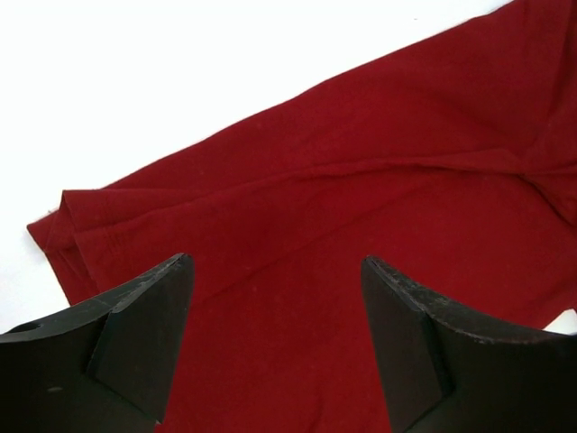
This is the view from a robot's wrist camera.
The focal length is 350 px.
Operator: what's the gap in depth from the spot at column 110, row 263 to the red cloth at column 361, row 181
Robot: 0.054 meters
